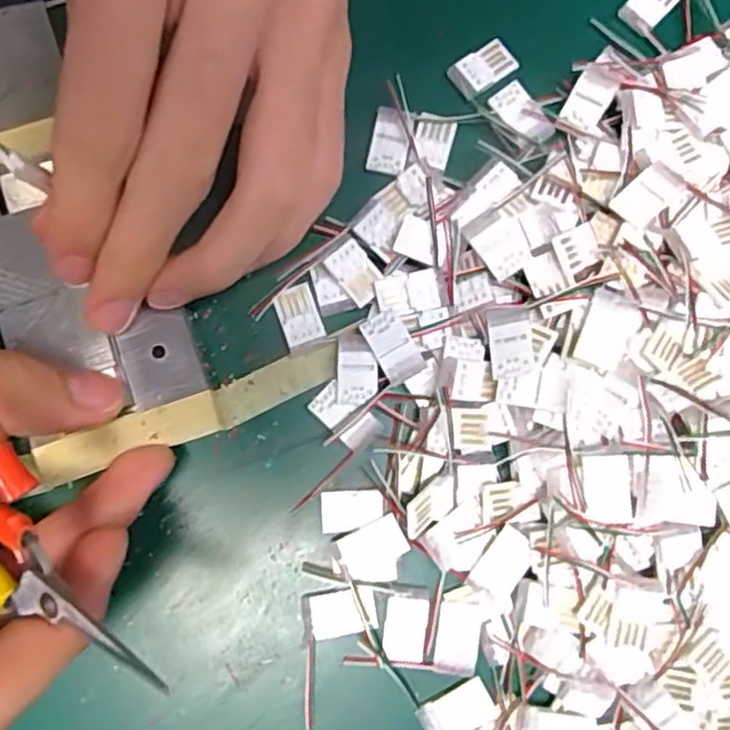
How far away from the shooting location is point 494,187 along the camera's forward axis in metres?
0.200

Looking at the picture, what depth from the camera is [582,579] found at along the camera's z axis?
0.182 meters

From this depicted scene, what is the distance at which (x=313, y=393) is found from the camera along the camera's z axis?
198mm

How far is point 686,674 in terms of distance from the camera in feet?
0.598

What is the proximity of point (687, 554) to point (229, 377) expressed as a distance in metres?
0.132

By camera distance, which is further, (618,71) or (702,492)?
(618,71)

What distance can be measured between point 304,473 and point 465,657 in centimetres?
6.7

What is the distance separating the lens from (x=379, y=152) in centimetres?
20.7

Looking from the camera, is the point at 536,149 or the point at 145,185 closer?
the point at 145,185

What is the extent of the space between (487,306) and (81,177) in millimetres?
107

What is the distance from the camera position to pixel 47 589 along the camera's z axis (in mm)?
143

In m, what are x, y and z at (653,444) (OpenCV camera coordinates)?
(0.074, 0.020, 0.178)

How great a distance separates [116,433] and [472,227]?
0.371ft

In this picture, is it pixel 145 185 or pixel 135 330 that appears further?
pixel 135 330

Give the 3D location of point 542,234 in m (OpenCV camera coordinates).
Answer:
(0.050, -0.036, 0.195)

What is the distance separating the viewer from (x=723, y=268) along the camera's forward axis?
0.185 m

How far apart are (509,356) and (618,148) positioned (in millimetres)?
72

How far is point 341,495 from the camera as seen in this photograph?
19.5cm

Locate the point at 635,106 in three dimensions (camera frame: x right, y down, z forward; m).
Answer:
(0.078, -0.075, 0.201)

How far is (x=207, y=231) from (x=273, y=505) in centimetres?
7.7

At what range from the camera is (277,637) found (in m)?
0.191
